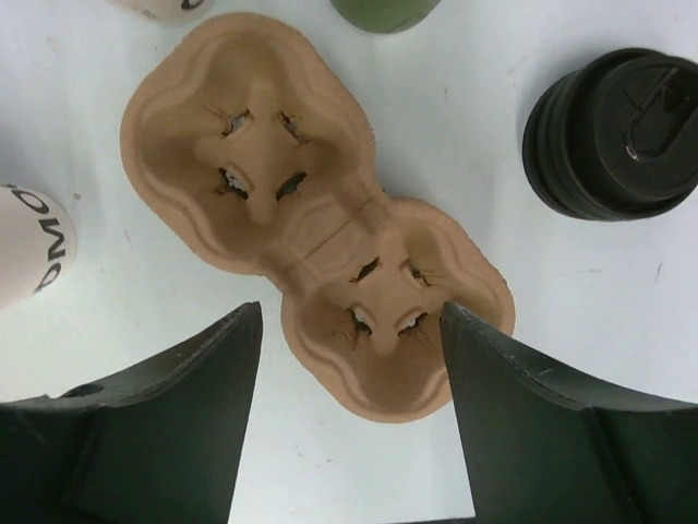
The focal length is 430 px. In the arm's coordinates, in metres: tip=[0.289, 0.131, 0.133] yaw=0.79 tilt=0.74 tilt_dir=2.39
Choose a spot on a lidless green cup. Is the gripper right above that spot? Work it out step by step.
Lidless green cup: at (384, 16)
Where the gripper would land: (356, 272)
Gap right in the image ≈ 0.015 m
Gap up in the image ≈ 0.124 m
Image right, in the arm's axes = (cos(yaw), sin(yaw)) = (cos(0.79), sin(0.79)) = (0.704, 0.710)
Image up, in the arm's axes = (-sin(yaw), cos(yaw)) = (-0.710, 0.704)
Move = gap right × image right + gap up × image up = 0.015 × (0.704, 0.710) + 0.124 × (-0.710, 0.704) = (-0.077, 0.098) m
Target = tip + move = (0.289, 0.131) + (-0.077, 0.098) = (0.212, 0.229) m
Distance to move = √((-0.077)² + 0.098²) = 0.125 m
Lined up (within 0.02 m)? 0.125 ≥ 0.02, so no
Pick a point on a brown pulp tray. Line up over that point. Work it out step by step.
Brown pulp tray: at (248, 147)
Where the gripper would land: (356, 272)
Gap right in the image ≈ -0.059 m
Gap up in the image ≈ 0.068 m
Image right, in the arm's axes = (cos(yaw), sin(yaw)) = (cos(0.79), sin(0.79)) = (0.704, 0.710)
Image up, in the arm's axes = (-sin(yaw), cos(yaw)) = (-0.710, 0.704)
Move = gap right × image right + gap up × image up = -0.059 × (0.704, 0.710) + 0.068 × (-0.710, 0.704) = (-0.090, 0.006) m
Target = tip + move = (0.289, 0.131) + (-0.090, 0.006) = (0.199, 0.137) m
Distance to move = √((-0.090)² + 0.006²) = 0.090 m
Lined up before the move (within 0.02 m)? 0.090 ≥ 0.02, so no
